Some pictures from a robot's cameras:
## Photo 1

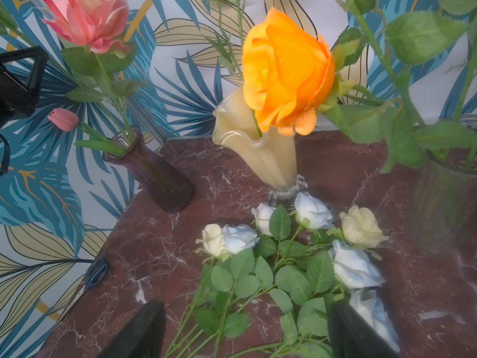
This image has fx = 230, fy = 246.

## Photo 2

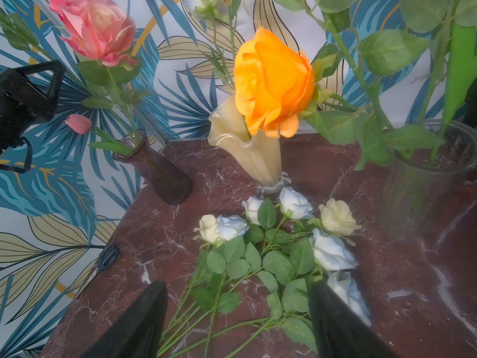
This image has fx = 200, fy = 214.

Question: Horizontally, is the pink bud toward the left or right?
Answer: left

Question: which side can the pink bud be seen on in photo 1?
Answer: left

